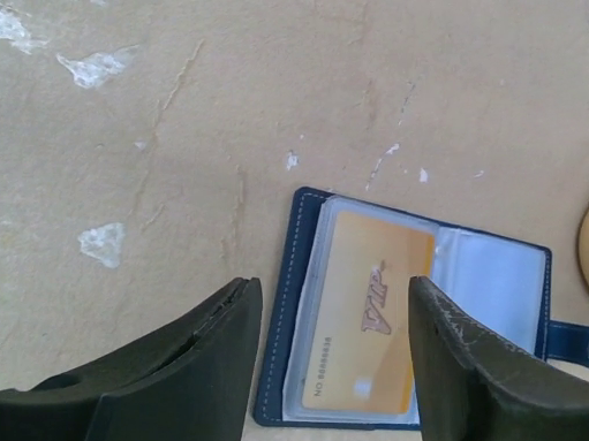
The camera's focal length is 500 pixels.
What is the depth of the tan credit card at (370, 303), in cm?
22.3
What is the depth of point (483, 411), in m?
0.06
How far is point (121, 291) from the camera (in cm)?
19.1
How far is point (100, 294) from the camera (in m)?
0.19
